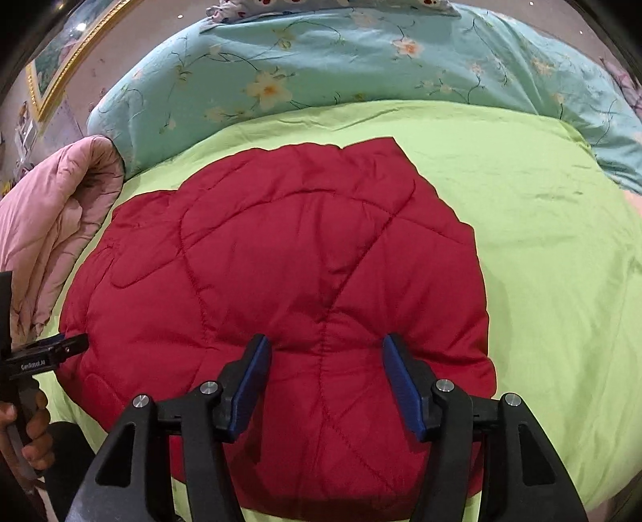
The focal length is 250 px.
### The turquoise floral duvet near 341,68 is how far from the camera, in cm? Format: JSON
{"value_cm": 40.3}

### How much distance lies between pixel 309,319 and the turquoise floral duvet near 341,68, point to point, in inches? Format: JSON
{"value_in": 21.7}

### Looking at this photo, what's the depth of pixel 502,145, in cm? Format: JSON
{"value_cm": 31.4}

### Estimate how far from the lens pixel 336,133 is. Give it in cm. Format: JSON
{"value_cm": 45.3}

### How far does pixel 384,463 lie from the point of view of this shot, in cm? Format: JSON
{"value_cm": 7.4}

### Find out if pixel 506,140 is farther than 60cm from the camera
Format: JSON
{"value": false}

